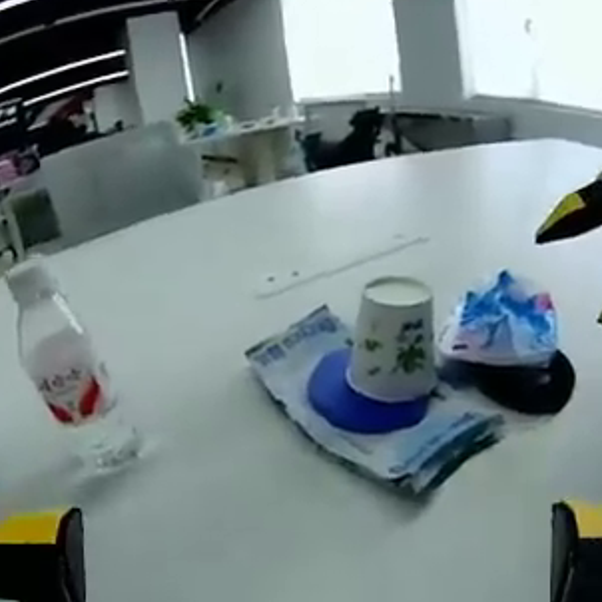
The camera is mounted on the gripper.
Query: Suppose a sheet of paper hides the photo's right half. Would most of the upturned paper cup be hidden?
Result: Yes
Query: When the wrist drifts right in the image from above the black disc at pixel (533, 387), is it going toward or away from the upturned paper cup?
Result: Away from
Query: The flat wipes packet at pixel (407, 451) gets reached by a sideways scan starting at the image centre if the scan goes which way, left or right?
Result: Right
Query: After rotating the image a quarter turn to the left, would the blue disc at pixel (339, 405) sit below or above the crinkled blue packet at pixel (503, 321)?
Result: Below
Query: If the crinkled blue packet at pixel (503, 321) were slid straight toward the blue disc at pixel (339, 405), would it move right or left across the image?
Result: Left
